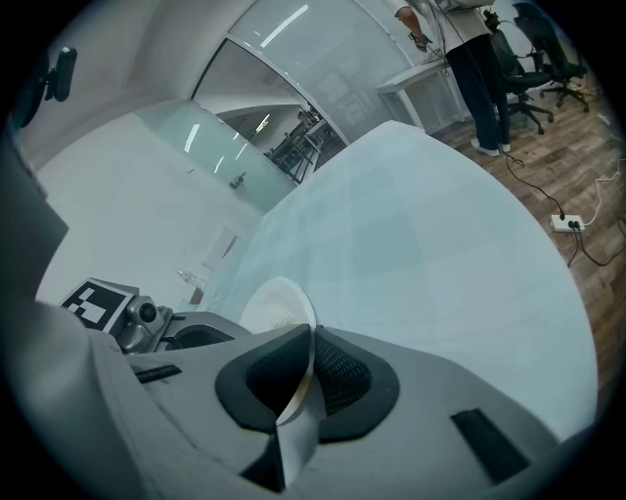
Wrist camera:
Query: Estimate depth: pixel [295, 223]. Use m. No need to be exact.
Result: Looks like 0.25 meters.
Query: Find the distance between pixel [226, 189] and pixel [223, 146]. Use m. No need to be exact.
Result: That's roughly 0.58 meters.
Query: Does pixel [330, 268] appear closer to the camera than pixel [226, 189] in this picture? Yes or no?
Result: Yes
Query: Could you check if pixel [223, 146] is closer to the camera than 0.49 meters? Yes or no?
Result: No
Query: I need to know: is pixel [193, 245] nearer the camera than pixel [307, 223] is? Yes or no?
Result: No
